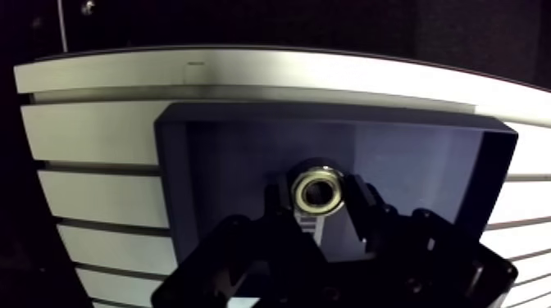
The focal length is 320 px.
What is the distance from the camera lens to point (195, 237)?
175 millimetres

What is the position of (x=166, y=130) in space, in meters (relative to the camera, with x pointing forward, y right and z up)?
(0.143, -0.046, 0.013)

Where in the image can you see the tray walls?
(492,172)

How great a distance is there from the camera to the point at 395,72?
163 mm

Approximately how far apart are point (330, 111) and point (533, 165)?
0.650 feet

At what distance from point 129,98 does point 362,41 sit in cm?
13.8

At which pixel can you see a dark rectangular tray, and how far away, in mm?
[222, 156], 177 mm

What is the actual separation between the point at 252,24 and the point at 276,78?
32 millimetres

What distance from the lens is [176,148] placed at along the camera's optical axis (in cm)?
14.8

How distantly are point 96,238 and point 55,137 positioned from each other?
87 mm

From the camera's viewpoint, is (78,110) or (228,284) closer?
(228,284)

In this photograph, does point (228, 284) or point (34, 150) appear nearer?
point (228, 284)

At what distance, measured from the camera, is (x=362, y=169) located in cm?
18.2

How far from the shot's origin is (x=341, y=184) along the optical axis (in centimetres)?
17.7

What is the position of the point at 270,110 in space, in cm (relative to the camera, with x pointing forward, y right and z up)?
(15.1, 0.3, 2.3)

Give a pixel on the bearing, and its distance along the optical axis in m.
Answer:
(318, 190), 0.181 m

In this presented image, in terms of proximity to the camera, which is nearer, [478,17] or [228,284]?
[228,284]

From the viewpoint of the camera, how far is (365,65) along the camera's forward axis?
0.161 meters

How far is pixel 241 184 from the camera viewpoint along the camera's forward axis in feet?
0.609

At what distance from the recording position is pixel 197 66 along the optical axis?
0.162 m
